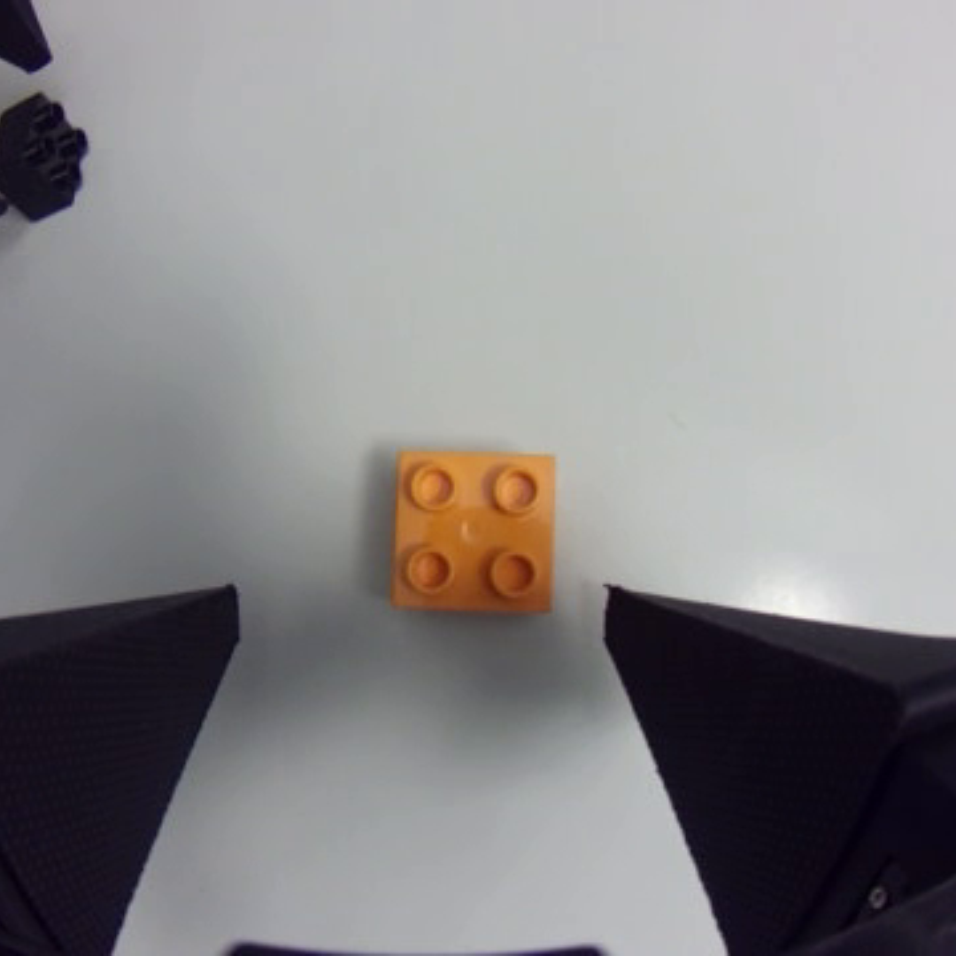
the orange duplo brick at [474, 500] broader than 20 millimeters yep
What distance is the orange duplo brick at [474, 500] from the camera at (millimetres)? 119 millimeters
